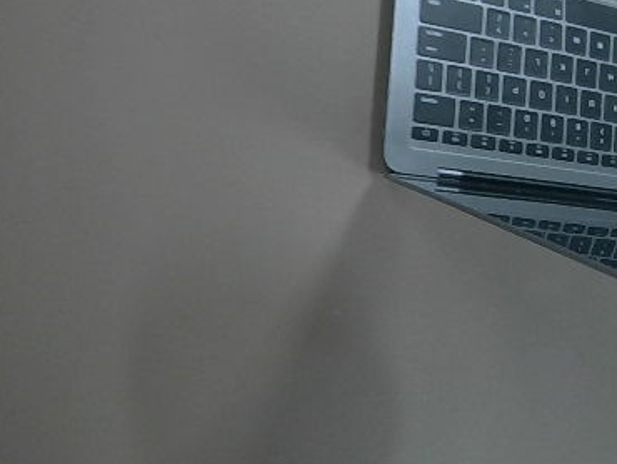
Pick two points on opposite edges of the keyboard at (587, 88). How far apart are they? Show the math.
True size ~ 10.4 cm
Endpoints: (577, 165), (600, 2)
Size in pixels = sqrt((600 - 577)**2 + (165 - 2)**2) = 165 px
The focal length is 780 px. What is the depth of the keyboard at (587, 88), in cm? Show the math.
Distance from the camera = focal length * true size / size in pixels = 780 * 10.4 / 165 = 49.2 cm
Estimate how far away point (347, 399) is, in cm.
39.4
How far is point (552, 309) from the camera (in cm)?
45.6
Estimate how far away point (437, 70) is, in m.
0.424
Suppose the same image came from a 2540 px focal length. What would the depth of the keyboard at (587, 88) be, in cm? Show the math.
Distance from the camera = focal length * true size / size in pixels = 2540 * 10.4 / 165 = 160.1 cm
